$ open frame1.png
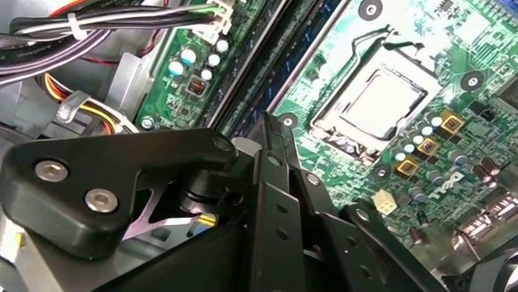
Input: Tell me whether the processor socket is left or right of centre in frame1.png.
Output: Right
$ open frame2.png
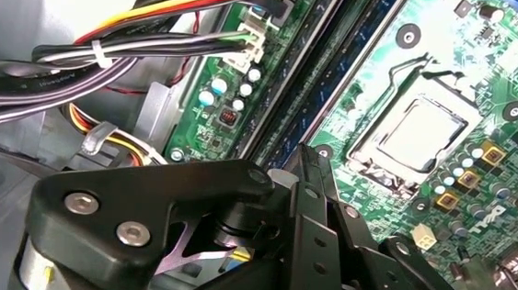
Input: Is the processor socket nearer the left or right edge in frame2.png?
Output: Right
